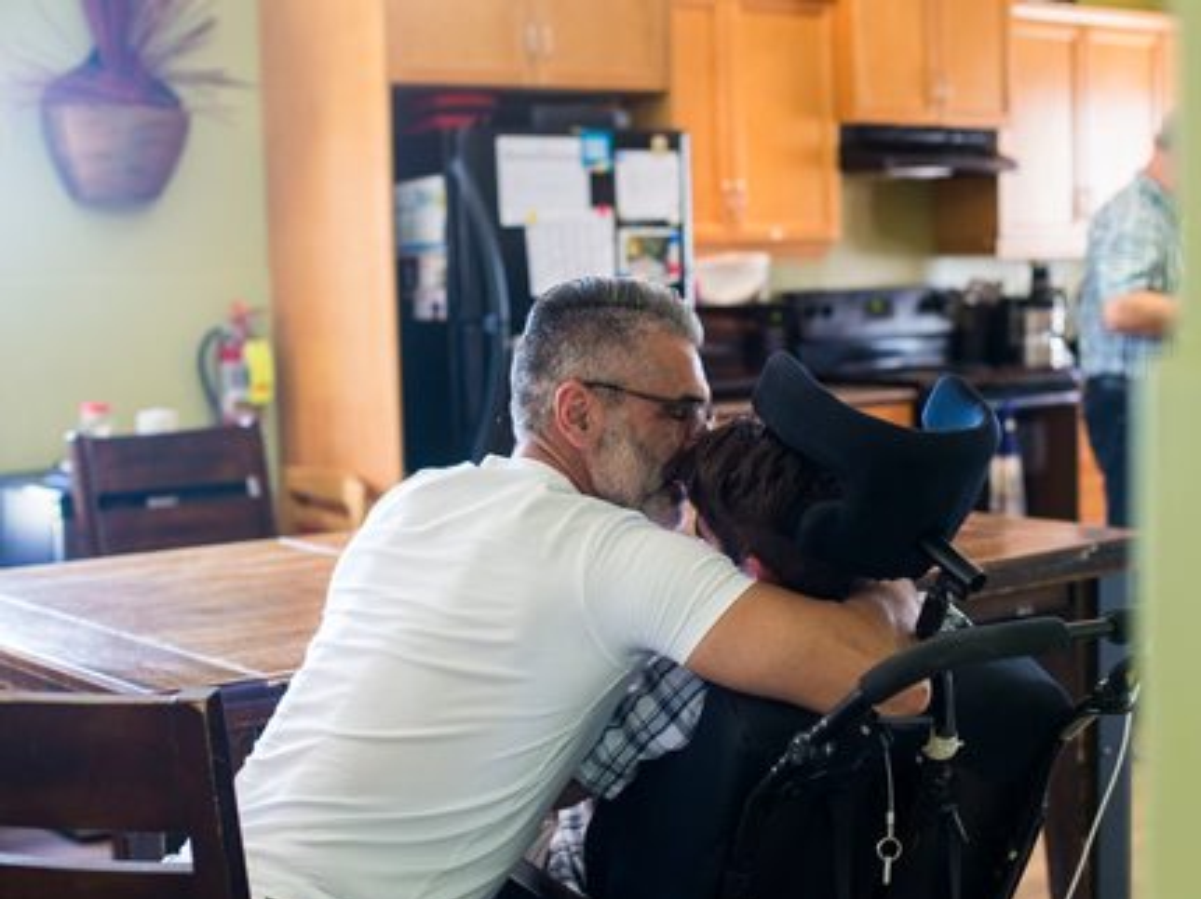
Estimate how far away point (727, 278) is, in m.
5.98
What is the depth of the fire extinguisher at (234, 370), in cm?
510.5
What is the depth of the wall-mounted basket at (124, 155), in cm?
476.6
